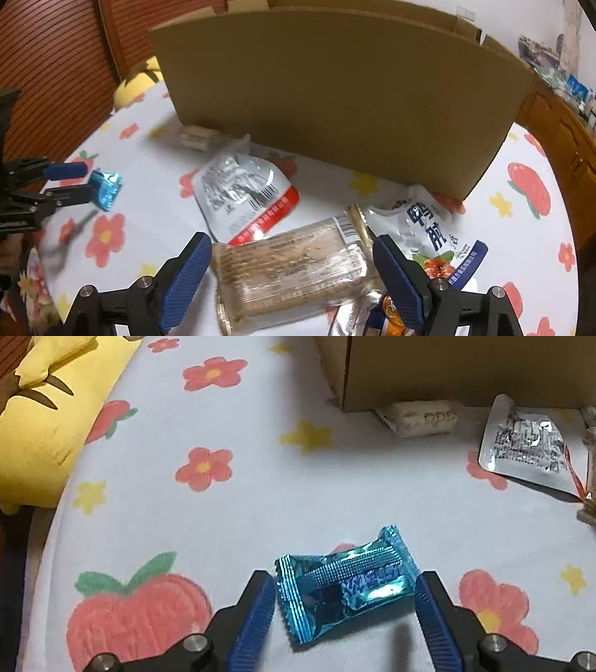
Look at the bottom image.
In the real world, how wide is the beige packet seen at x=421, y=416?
about 0.024 m
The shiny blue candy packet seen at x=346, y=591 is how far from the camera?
about 0.127 m
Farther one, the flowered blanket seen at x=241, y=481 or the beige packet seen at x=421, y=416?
the beige packet
